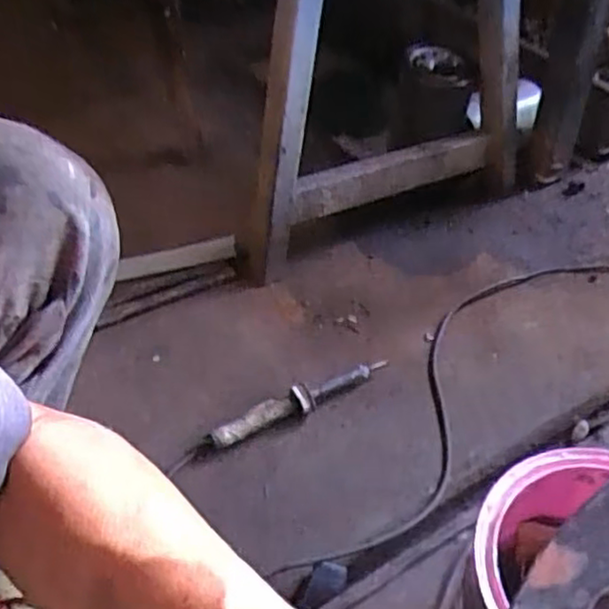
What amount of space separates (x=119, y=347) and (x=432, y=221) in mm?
441

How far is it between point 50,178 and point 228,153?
874 millimetres

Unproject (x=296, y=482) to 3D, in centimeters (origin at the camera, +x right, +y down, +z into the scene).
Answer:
(-0.7, 17.4, 66.7)

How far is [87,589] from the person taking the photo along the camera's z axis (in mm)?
278

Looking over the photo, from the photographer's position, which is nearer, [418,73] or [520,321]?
[520,321]

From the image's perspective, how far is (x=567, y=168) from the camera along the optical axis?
1.000 meters

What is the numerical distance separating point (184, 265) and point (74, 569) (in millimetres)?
629

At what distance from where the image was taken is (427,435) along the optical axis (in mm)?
701

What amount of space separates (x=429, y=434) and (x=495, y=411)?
0.077 metres

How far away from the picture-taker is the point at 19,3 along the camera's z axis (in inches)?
54.89

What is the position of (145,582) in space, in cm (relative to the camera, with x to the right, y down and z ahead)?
(-5.6, 9.9, 24.8)

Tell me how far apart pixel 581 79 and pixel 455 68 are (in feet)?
0.616

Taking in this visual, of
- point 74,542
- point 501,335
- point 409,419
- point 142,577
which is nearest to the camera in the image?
point 142,577

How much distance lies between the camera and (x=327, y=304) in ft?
2.778

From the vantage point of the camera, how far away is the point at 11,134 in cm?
35.7

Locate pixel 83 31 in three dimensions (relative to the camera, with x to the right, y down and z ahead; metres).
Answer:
(-0.412, -0.512, 1.315)

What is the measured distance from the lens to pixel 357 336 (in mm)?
798

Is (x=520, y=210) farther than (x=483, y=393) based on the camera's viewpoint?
Yes

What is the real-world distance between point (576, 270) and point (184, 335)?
0.503 metres

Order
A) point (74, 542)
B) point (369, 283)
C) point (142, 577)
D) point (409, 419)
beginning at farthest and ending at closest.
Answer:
1. point (369, 283)
2. point (409, 419)
3. point (74, 542)
4. point (142, 577)

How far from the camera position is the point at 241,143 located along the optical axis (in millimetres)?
1192

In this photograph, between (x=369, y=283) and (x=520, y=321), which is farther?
(x=369, y=283)

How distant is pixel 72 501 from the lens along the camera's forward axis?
28.4 cm
